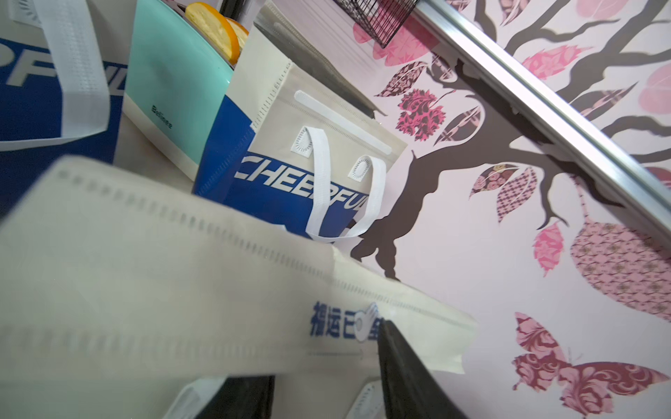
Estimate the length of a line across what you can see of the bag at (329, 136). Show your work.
Physical size ≈ 22.0 cm
Edge pixels: (226, 95), (393, 162)
Size in the image = sqrt((393 - 226)^2 + (162 - 95)^2) = 180 px
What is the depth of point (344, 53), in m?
0.472
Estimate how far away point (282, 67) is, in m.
0.204
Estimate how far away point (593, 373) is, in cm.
37.3
